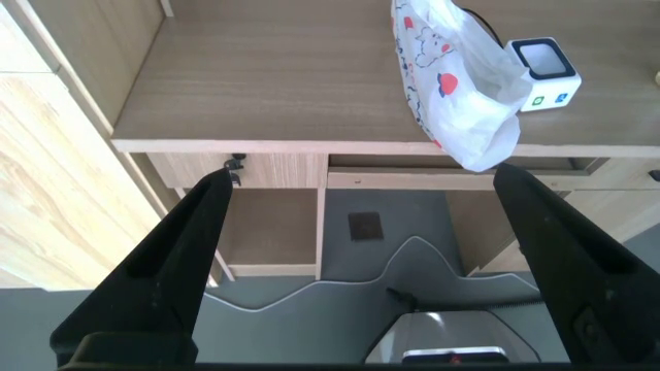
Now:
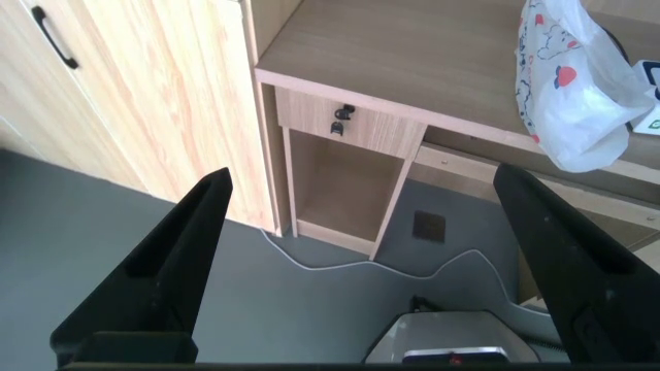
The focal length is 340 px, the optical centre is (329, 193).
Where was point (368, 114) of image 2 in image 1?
[262, 157]
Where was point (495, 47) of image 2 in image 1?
[376, 50]
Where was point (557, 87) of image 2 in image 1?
[443, 95]
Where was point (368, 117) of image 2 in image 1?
[263, 160]
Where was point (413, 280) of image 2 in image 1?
[364, 287]
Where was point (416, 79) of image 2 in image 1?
[303, 107]
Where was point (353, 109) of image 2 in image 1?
[243, 156]
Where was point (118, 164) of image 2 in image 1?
out of view
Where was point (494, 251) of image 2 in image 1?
[431, 232]
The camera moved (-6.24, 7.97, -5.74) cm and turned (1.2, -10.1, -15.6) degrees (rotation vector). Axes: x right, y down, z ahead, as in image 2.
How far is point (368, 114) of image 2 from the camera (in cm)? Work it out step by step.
In image 1: (262, 157)
Lens distortion: small
Without the rotation = (262, 157) rotated by (-1.2, 10.1, 15.6) degrees = (333, 156)
Parallax in y = 156 - 114 = 42 px
Pixels from centre = 156 - 193 = -37 px
Depth = (focal length * move down - pixels from centre * move ahead) / parallax = (340 * 7.97 - (-37) * (-5.74)) / 42 = (2709.8 - 212.38) / 42 = 2497.42 / 42 = 59.5 cm
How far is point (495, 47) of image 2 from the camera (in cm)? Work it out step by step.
In image 1: (376, 50)
Lens distortion: small
Without the rotation = (376, 50) rotated by (-1.2, 10.1, 15.6) degrees = (476, 78)
Parallax in y = 78 - 47 = 31 px
Pixels from centre = 78 - 193 = -115 px
Depth = (focal length * move down - pixels from centre * move ahead) / parallax = (340 * 7.97 - (-115) * (-5.74)) / 31 = (2709.8 - 660.1) / 31 = 2049.7 / 31 = 66.1 cm
